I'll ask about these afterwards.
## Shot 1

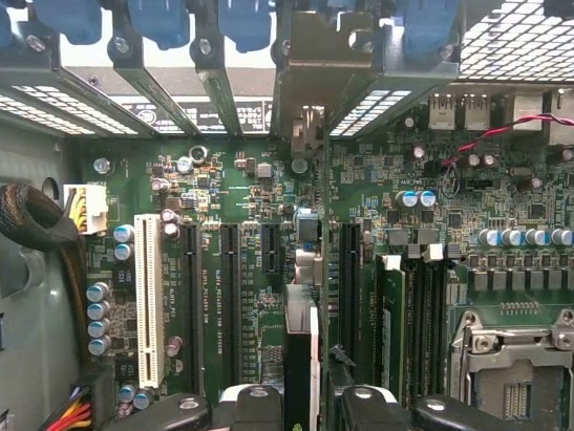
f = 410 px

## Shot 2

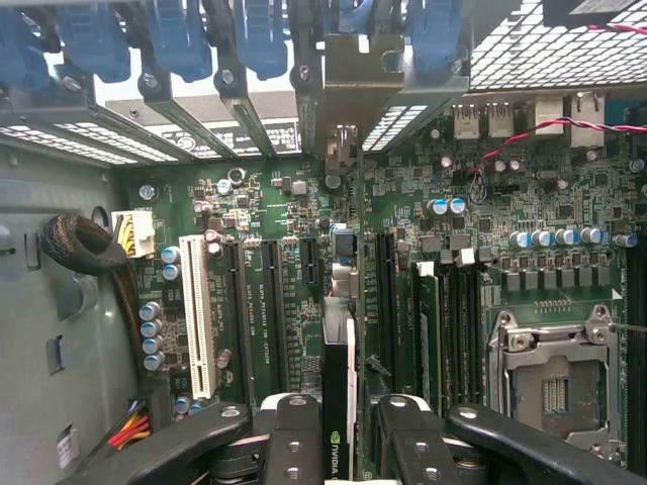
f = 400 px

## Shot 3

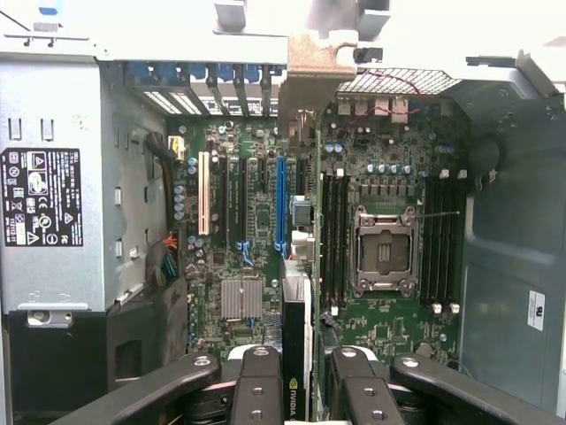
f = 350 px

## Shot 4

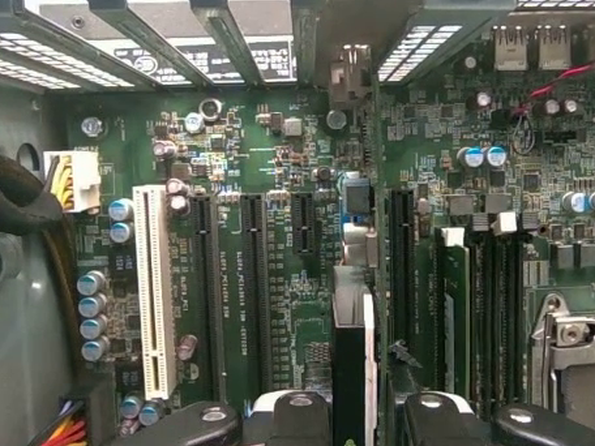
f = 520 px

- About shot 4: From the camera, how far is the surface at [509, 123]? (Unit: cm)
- 20.9 cm
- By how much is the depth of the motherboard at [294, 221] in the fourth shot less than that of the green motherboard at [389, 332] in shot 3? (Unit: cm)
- 18.0 cm
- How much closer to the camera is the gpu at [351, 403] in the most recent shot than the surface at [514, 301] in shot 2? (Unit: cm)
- 9.6 cm
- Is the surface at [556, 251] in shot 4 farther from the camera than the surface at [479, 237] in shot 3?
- No
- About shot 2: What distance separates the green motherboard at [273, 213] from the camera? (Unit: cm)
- 21.6 cm
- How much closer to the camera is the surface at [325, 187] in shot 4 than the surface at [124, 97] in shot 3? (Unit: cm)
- 4.6 cm
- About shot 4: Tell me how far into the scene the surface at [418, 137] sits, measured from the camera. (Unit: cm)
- 21.2 cm
